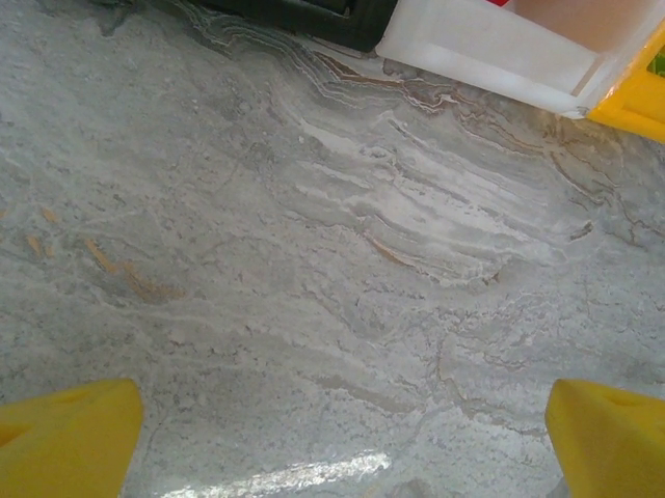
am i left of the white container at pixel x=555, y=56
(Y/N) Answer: Y
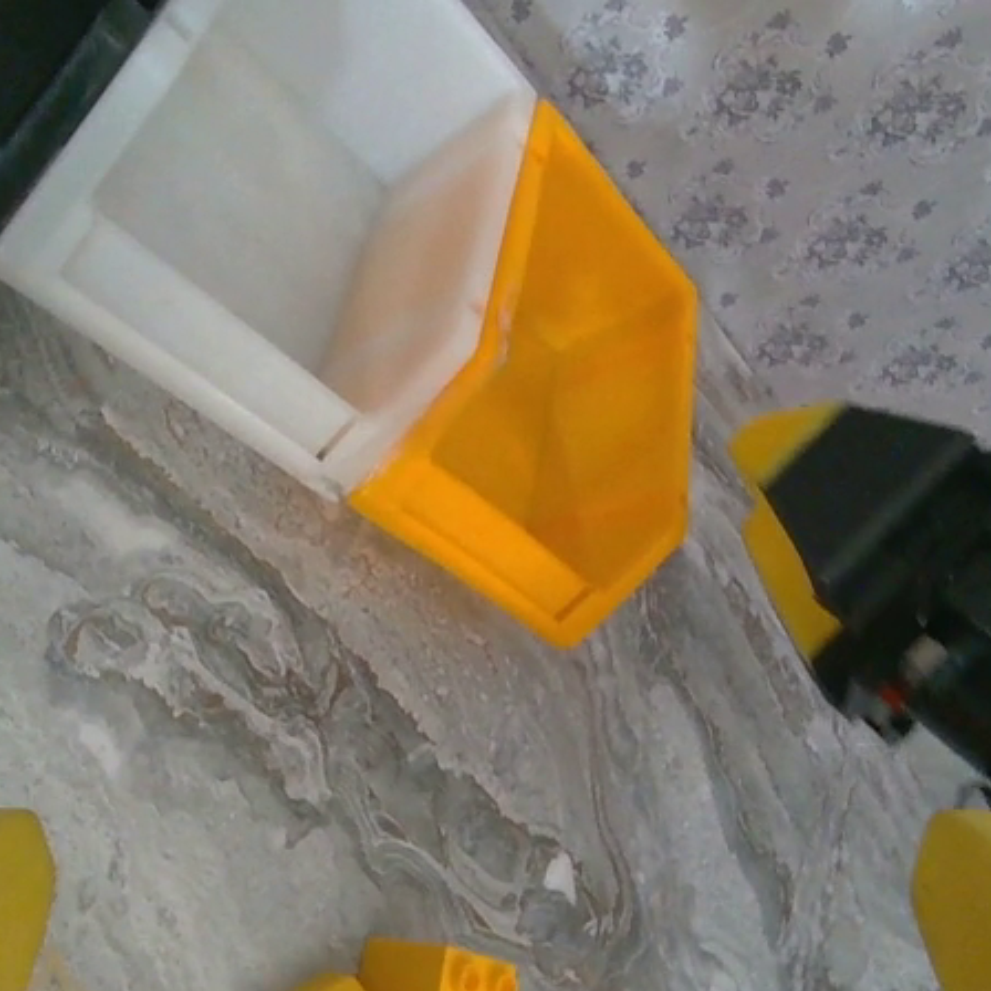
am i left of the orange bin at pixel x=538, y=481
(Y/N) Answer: Y
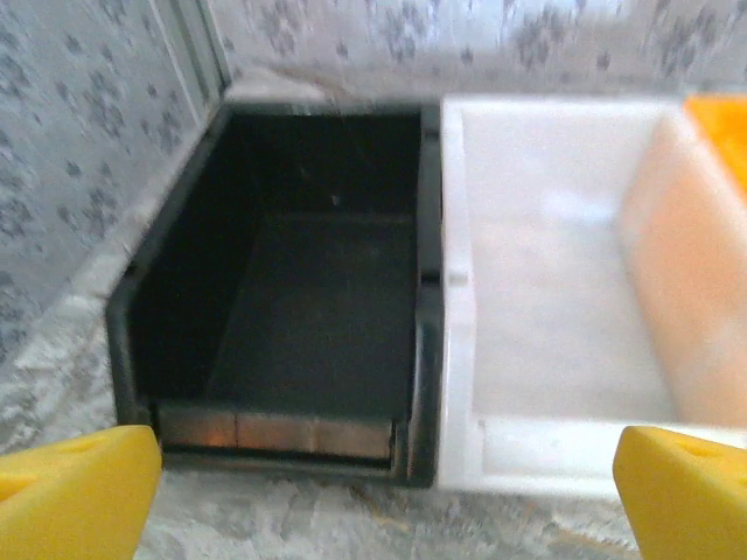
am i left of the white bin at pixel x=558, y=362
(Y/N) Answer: Y
